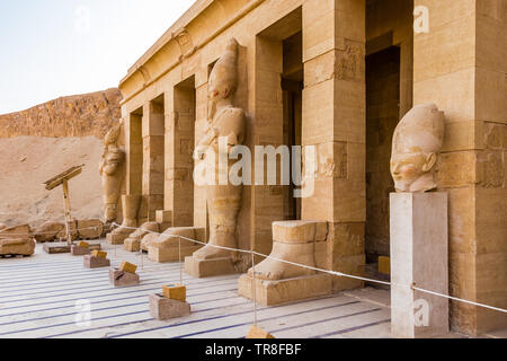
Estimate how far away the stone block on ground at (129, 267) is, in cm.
560.4
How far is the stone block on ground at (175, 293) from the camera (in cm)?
405.1
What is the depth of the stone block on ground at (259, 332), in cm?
291.2
